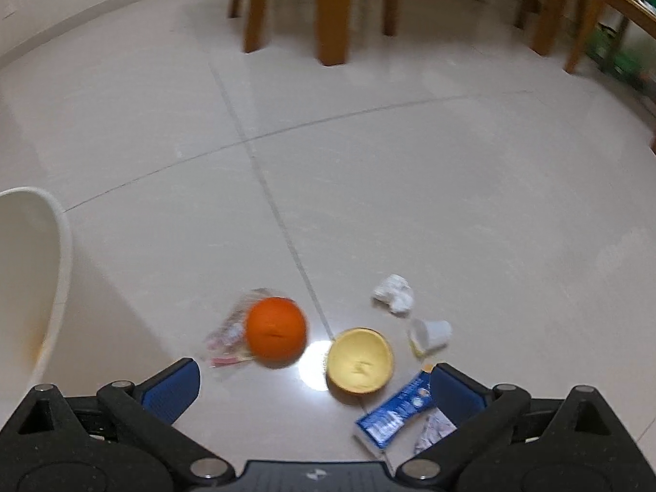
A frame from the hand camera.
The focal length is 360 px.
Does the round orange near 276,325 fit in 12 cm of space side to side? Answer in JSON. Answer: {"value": true}
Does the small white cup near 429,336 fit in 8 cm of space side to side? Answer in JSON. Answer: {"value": true}
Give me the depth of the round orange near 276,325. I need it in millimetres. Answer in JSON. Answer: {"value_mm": 405}
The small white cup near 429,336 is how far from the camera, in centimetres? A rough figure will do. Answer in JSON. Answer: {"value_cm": 41}
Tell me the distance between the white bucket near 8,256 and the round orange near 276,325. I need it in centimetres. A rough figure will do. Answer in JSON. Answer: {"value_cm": 32}
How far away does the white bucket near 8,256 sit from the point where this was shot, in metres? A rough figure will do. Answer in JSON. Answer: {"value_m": 0.27}
